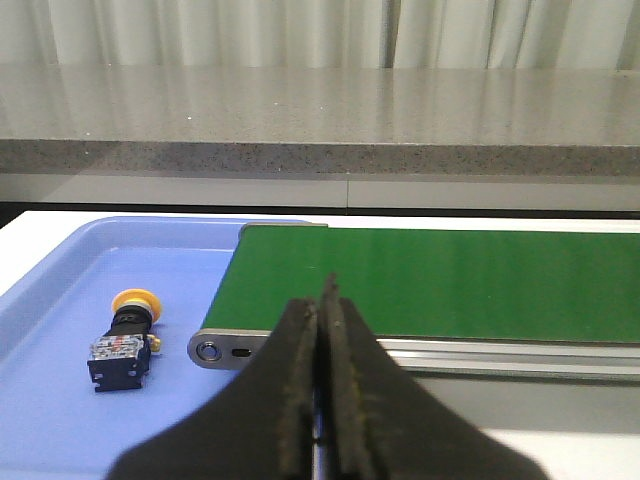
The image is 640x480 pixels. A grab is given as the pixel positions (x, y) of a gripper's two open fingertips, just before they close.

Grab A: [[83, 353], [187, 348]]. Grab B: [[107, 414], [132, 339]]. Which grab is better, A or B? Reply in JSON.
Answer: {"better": "A", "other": "finger_hits_object"}

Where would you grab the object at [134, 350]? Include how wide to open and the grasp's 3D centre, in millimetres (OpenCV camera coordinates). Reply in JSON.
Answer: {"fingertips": [[78, 355], [194, 341]], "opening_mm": 83, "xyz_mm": [-139, 99, 374]}

